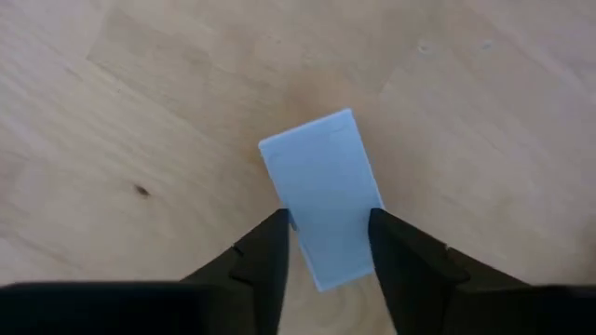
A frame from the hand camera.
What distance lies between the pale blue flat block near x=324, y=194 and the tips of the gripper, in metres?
0.013 metres
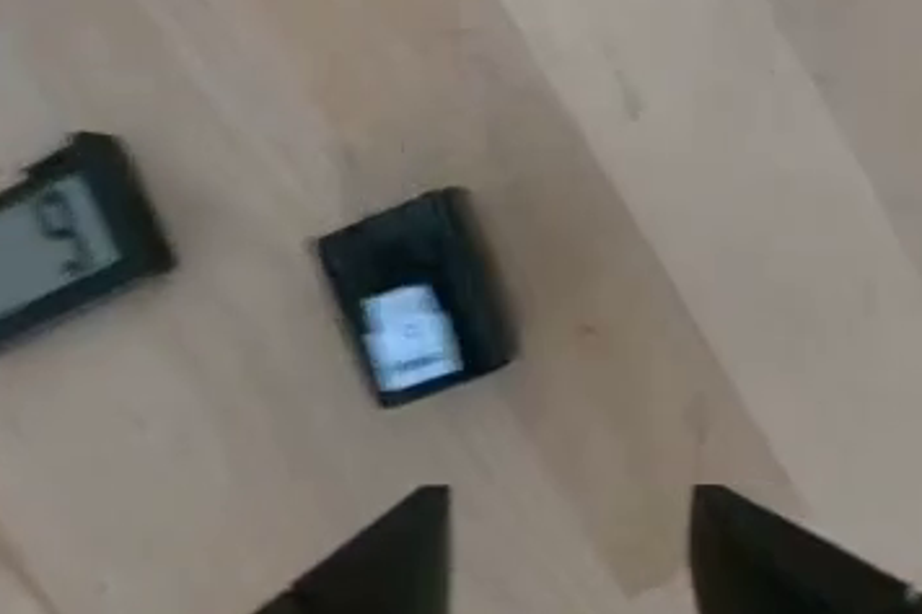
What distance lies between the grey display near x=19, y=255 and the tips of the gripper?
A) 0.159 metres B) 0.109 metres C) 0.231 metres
A)
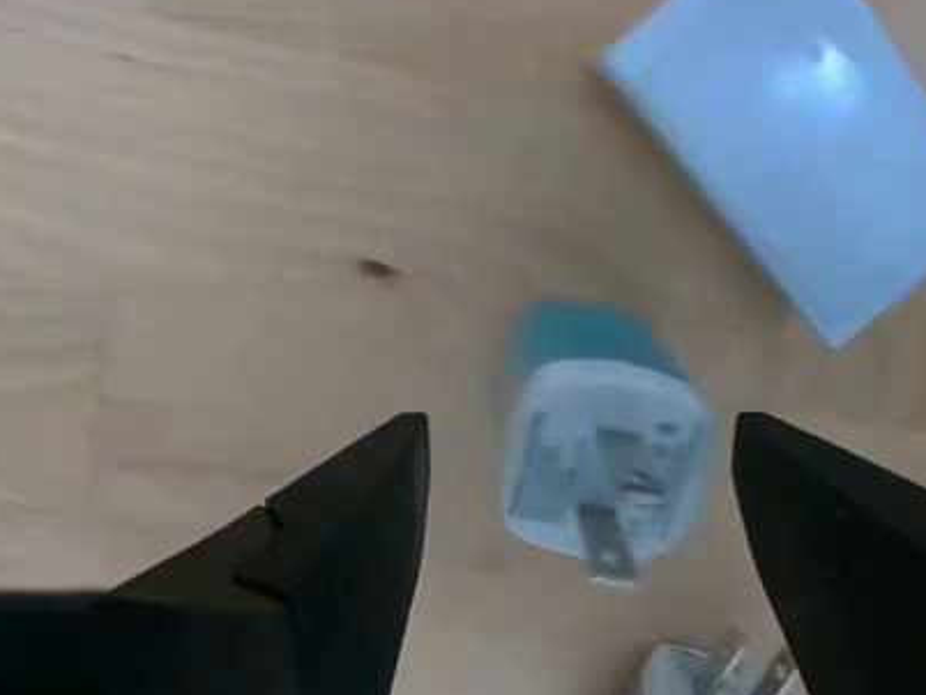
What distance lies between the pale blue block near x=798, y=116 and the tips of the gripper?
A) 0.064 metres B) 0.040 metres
A)
